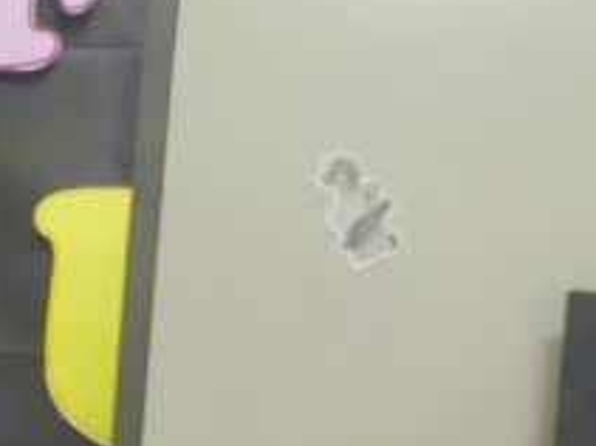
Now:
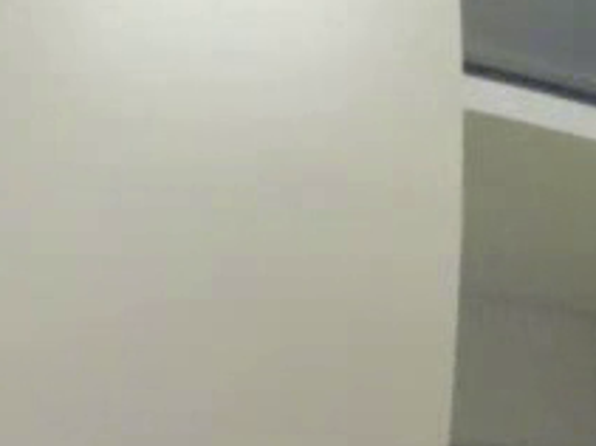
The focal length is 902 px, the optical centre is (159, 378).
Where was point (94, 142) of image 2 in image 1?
[445, 75]
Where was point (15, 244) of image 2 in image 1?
[412, 130]
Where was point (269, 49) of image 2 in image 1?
[529, 18]
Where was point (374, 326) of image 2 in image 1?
out of view
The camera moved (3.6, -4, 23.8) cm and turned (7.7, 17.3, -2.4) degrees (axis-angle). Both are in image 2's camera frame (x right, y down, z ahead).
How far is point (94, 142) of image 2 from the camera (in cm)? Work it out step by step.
Same point in image 1: (445, 75)
Lens distortion: too large to triangulate
Depth ≈ 24.8 cm
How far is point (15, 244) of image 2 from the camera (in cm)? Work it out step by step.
Same point in image 1: (412, 130)
Lens distortion: too large to triangulate
Depth ≈ 24.2 cm
